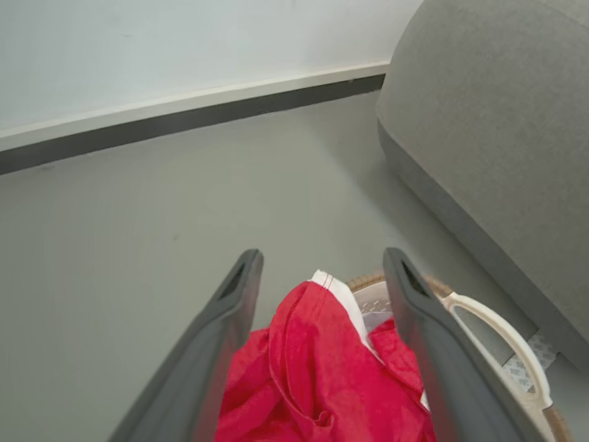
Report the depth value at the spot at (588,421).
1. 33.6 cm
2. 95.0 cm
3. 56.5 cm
1. 33.6 cm
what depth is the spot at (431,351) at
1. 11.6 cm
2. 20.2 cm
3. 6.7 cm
3. 6.7 cm
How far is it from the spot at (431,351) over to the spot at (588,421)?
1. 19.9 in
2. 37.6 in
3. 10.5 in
1. 19.9 in
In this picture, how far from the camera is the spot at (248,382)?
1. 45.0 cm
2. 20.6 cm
2. 20.6 cm
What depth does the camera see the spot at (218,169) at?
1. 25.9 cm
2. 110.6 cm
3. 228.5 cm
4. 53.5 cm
4. 53.5 cm
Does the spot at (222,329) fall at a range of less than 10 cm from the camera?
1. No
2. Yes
2. Yes
